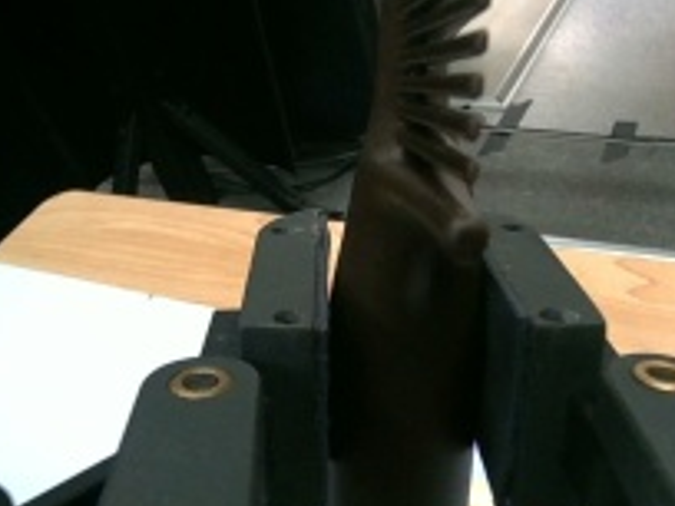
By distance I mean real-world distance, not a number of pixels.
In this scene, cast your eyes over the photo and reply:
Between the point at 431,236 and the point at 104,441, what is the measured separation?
308 mm

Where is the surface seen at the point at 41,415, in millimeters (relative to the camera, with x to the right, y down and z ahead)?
(-155, 85, 374)

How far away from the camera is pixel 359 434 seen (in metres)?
0.09

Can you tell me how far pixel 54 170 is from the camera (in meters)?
1.33

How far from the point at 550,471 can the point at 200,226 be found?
437mm

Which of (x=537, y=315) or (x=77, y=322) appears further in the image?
(x=77, y=322)

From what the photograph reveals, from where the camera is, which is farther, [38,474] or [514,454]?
[38,474]

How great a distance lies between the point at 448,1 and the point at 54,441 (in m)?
0.34

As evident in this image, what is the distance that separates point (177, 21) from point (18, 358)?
1.01 m

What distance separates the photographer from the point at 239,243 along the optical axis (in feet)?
1.55

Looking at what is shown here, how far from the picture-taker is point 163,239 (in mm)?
497

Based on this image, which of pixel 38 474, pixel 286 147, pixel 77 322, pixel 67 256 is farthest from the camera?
pixel 286 147

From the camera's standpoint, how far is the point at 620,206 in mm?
1362

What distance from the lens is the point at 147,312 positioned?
1.360 feet

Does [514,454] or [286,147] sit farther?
[286,147]

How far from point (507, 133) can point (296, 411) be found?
1609 mm

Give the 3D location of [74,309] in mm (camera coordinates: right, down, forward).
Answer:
(-159, 34, 433)

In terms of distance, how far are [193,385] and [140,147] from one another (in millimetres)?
1421

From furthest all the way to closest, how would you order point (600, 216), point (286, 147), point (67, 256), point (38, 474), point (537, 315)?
point (286, 147), point (600, 216), point (67, 256), point (38, 474), point (537, 315)

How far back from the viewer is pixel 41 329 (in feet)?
1.40

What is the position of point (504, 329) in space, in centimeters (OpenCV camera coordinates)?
(2.0, 0.9, 8.4)

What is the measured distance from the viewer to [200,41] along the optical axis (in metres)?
1.33

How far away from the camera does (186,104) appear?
1.40 m
